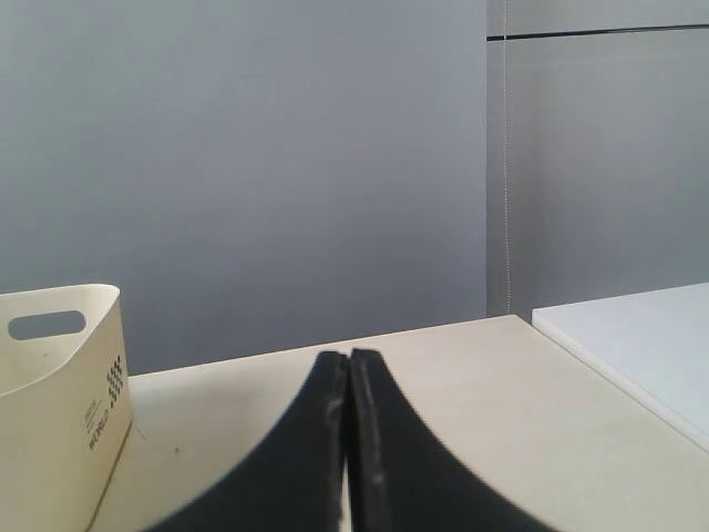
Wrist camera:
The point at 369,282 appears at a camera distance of 1039 mm.
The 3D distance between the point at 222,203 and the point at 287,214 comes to 115 mm.
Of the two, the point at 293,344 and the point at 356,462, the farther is the point at 293,344.
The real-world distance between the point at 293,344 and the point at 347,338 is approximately 105 mm.
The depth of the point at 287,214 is 980 mm.
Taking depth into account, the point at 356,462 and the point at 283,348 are 977 mm apart.
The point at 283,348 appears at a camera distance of 1043 mm.
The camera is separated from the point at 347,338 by 1060 mm.
